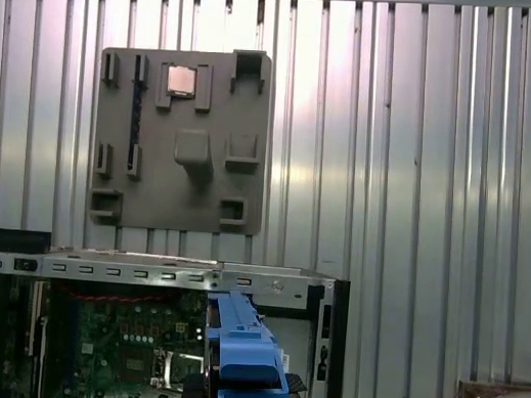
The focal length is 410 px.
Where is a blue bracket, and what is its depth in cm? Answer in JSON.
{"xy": [253, 393], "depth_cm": 12.2}
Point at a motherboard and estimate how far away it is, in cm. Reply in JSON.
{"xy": [94, 354], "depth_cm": 47.9}
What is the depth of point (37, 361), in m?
0.410
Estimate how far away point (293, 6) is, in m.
0.504
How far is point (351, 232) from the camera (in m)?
0.491
